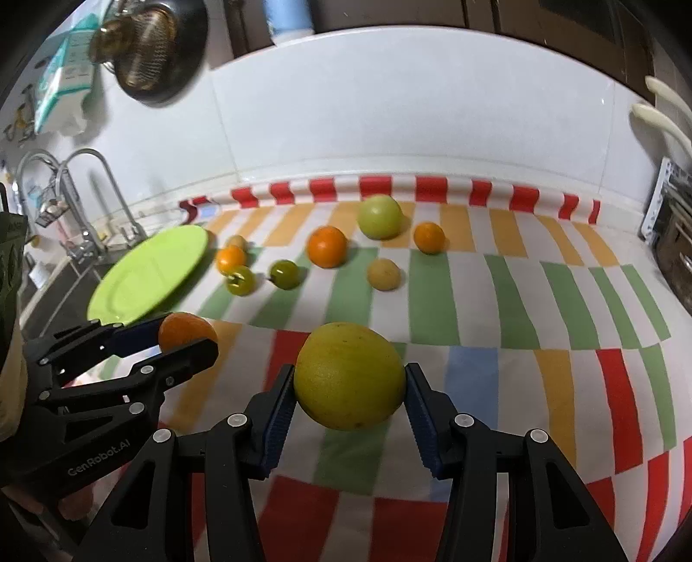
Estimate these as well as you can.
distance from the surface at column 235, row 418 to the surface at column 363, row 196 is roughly 33.4 centimeters
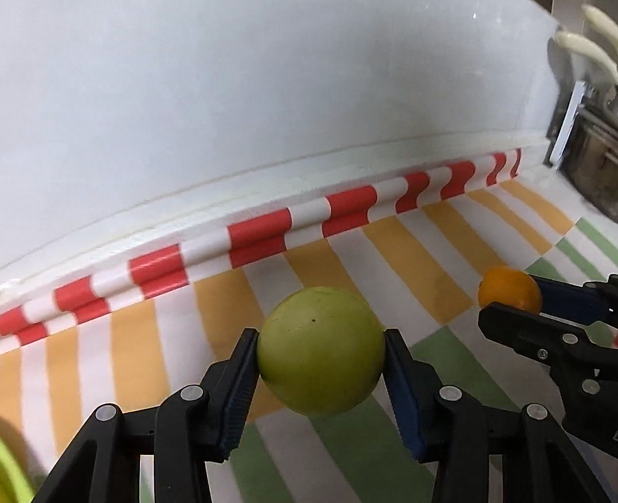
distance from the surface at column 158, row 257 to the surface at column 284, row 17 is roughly 16.7 centimeters
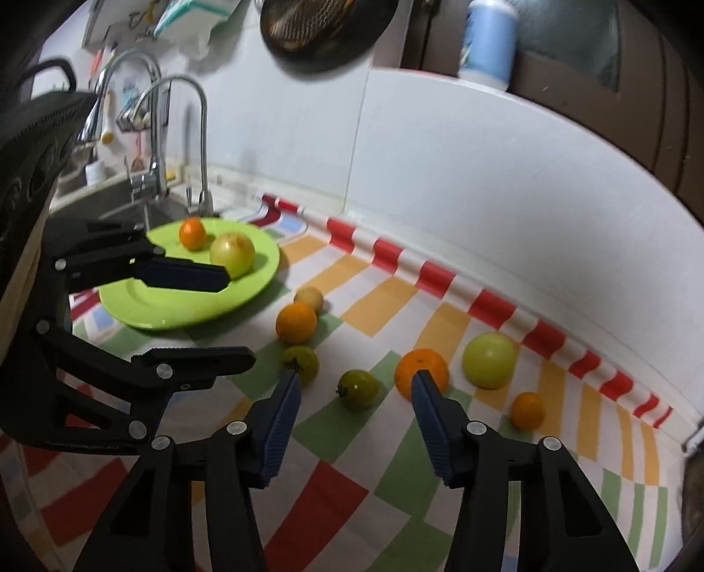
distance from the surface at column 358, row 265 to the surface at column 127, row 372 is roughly 28.8 centimeters
